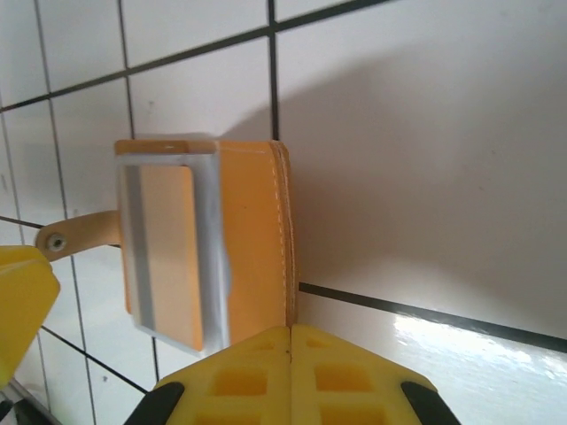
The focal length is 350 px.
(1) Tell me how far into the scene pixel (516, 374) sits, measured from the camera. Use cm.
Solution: 10.1 cm
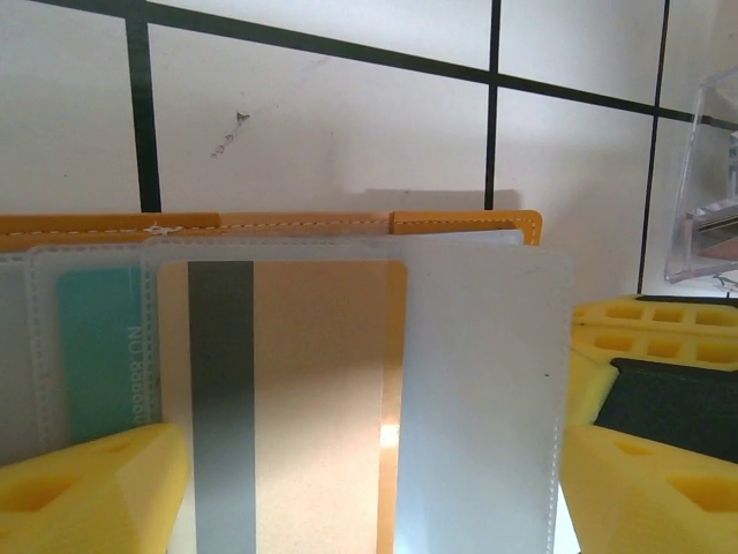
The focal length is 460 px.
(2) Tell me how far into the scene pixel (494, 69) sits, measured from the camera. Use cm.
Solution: 14.0 cm
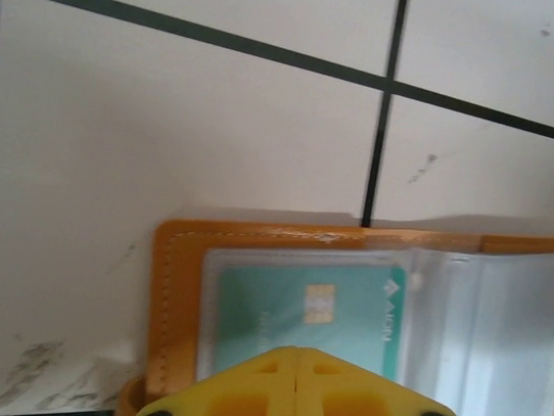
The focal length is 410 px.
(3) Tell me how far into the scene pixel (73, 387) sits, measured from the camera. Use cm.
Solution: 10.0 cm
